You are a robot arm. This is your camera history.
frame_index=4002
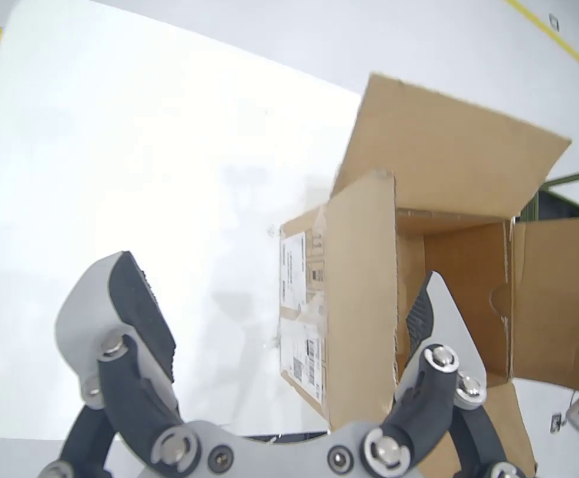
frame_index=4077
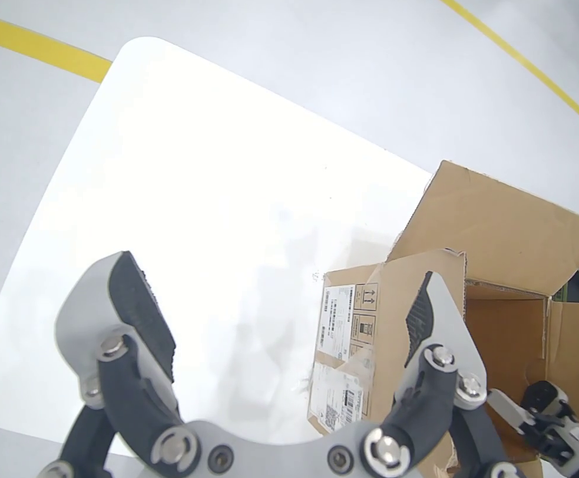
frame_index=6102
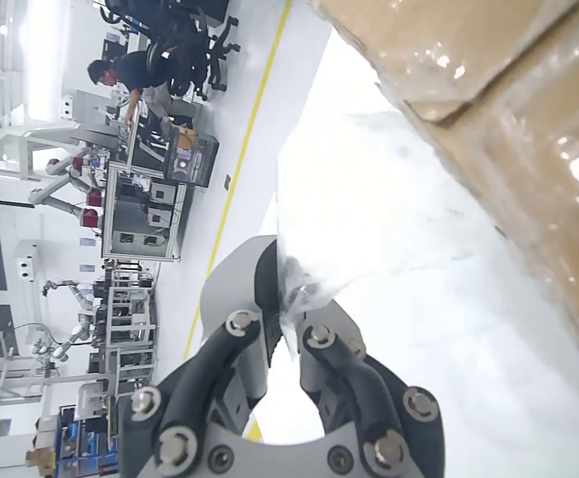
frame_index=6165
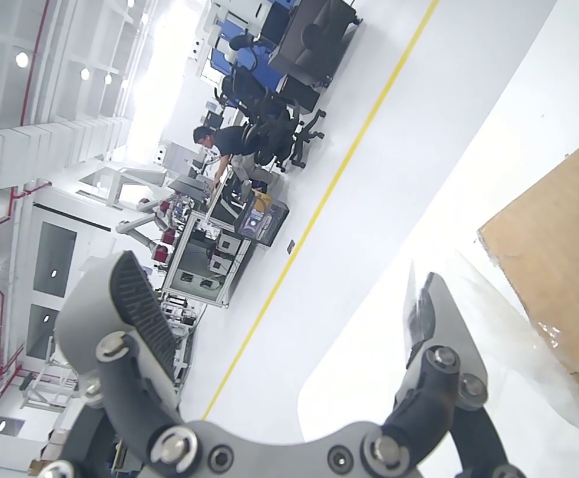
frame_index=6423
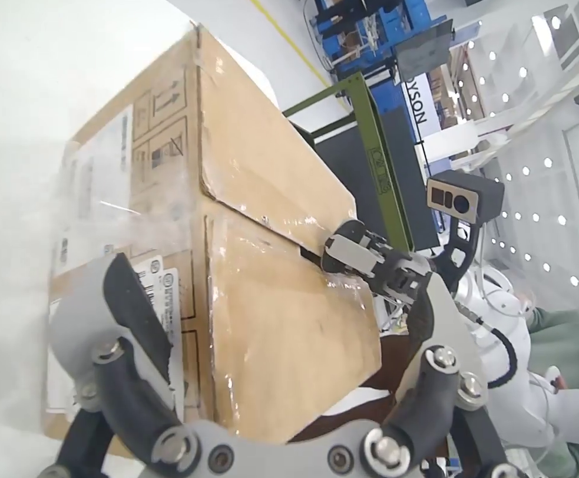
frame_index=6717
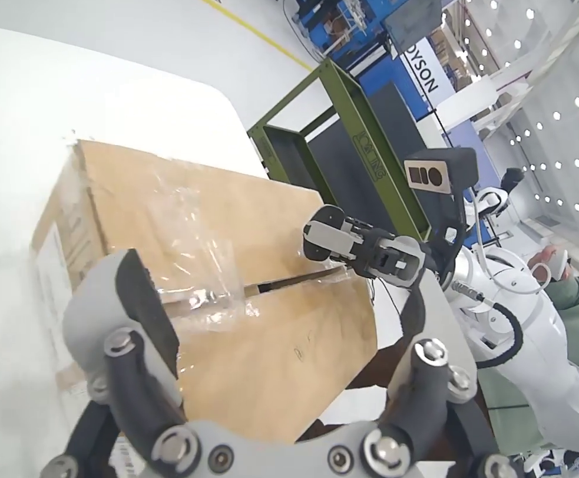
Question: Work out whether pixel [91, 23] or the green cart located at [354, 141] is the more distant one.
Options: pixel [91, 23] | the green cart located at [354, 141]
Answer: pixel [91, 23]

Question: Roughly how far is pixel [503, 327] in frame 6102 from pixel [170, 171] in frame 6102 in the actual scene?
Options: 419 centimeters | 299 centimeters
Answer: 299 centimeters

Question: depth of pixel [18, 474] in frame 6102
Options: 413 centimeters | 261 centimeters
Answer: 413 centimeters

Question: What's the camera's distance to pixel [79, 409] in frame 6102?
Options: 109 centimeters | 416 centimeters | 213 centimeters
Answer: 416 centimeters

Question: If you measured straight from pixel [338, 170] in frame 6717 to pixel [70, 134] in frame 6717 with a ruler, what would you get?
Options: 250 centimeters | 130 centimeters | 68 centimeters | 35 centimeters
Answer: 130 centimeters

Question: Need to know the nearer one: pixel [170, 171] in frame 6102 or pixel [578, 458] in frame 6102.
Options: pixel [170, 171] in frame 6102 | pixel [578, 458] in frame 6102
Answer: pixel [578, 458] in frame 6102

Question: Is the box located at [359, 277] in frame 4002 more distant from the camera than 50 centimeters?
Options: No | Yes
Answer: No

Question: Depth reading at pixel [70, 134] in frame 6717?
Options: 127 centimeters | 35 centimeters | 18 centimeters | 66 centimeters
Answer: 35 centimeters

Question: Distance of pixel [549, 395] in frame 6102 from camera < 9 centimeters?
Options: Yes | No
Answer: No

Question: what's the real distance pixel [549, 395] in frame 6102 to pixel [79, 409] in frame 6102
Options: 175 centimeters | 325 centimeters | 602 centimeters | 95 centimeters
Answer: 602 centimeters

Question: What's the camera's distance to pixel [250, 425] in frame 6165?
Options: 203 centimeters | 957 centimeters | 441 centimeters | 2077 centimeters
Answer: 203 centimeters

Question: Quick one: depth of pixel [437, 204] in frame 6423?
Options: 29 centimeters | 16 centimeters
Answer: 29 centimeters

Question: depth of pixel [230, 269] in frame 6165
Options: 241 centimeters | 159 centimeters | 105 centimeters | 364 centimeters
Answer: 364 centimeters

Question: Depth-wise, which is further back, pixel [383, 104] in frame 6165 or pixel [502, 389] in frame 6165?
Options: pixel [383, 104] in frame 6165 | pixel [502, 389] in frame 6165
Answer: pixel [383, 104] in frame 6165

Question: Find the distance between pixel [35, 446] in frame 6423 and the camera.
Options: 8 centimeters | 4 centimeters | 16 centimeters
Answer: 16 centimeters

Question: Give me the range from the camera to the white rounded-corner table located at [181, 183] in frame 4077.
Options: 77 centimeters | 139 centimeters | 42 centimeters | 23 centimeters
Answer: 42 centimeters

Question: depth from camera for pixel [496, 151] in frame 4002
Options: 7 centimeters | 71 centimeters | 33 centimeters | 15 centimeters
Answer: 33 centimeters

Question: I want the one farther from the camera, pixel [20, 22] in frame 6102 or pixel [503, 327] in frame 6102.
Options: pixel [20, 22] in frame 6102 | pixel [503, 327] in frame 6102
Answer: pixel [20, 22] in frame 6102

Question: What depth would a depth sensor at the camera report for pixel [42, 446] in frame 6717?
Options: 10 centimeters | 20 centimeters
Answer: 20 centimeters

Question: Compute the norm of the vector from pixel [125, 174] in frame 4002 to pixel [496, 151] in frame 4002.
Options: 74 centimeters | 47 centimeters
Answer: 47 centimeters

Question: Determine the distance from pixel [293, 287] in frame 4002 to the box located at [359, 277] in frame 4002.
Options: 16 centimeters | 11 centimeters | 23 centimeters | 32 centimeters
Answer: 16 centimeters

